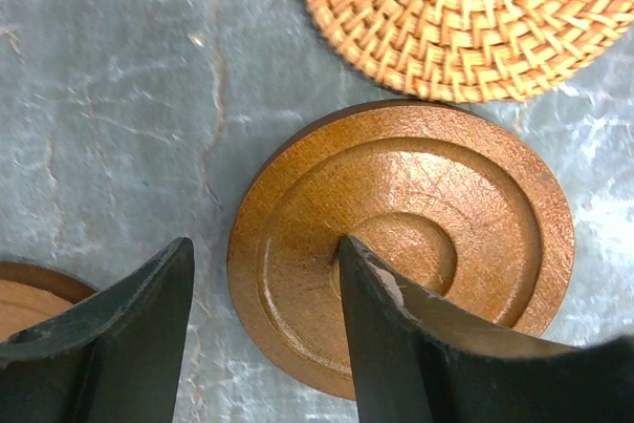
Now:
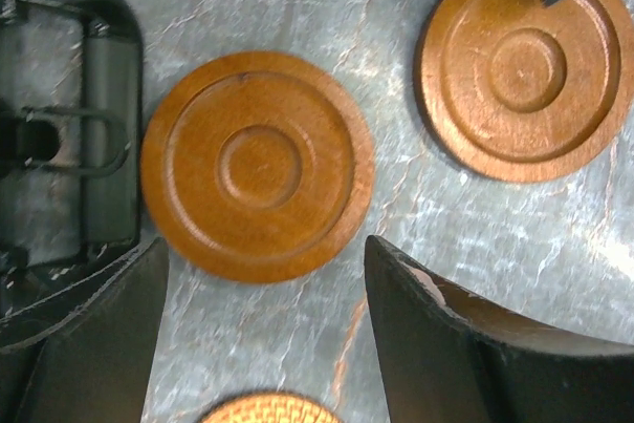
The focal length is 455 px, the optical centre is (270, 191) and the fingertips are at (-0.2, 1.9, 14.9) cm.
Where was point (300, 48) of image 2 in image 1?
[1, 245]
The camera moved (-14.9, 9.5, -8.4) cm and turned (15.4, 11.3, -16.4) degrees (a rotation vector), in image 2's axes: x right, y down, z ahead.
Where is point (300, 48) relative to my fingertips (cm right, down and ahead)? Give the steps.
Same point in image 1: (1, 245)
Lens distortion: small
Corrected for the turn = (1, 245) rotated by (-15.4, -11.3, 16.4) degrees = (-182, 281)
Shift in x = -182 − 300 = -482 px
Pixels from centre = -182 − 270 = -452 px
Depth = (focal length × move right − pixels from centre × move ahead) ÷ shift = (455 × (-14.9) − (-452) × (-8.4)) ÷ (-482) = (-6779.5 − 3796.8) ÷ (-482) = -10576.3 ÷ (-482) = 21.9 cm
Right of the camera = (x − centre x) × depth ÷ focal length = (300 − 270) × 21.9 ÷ 455 = 1.4 cm
Down from the camera = (y − centre y) × depth ÷ focal length = (48 − 191) × 21.9 ÷ 455 = -6.9 cm
From the fingertips = (right, down, depth) − fingertips = (1.4, -6.9, 21.9) − (-0.2, 1.9, 14.9) = (1.6, -8.8, 7.0) cm
Would closing now pinch that exact spot? no
